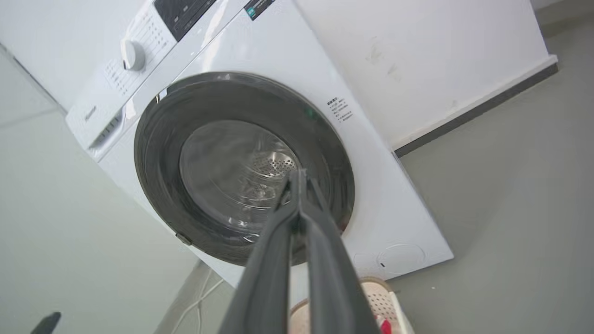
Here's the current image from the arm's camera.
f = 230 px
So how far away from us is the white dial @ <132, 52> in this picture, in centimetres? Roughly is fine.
Approx. 42 cm.
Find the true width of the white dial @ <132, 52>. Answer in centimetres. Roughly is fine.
Approx. 4 cm.
